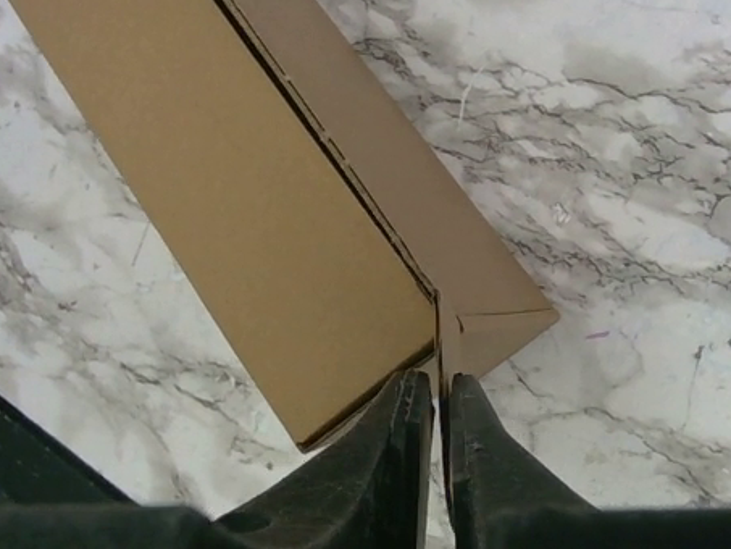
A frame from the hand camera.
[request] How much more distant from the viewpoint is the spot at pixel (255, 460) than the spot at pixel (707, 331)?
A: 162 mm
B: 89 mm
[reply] B: 89 mm
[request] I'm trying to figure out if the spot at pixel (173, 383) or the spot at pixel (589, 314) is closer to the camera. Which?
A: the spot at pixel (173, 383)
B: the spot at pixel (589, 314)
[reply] B: the spot at pixel (589, 314)
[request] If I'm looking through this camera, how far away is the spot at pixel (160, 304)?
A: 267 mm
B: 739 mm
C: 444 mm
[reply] C: 444 mm
